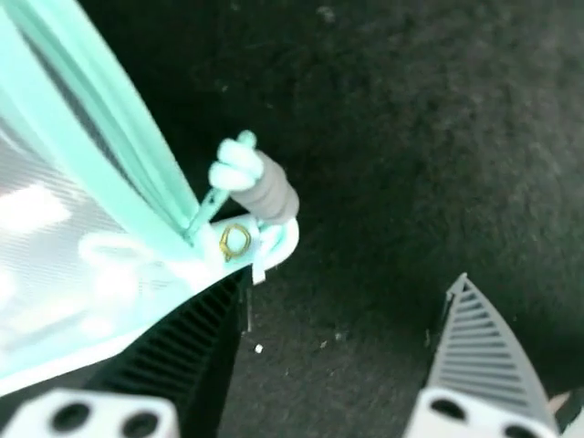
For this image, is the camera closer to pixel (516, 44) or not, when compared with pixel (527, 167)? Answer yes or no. yes
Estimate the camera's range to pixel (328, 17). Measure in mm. 126 mm
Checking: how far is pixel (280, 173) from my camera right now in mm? 142 mm
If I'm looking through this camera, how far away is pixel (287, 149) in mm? 147 mm
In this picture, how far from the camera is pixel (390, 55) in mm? 132 mm
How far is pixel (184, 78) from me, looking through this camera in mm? 135 mm
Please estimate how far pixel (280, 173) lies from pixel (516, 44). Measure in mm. 85 mm
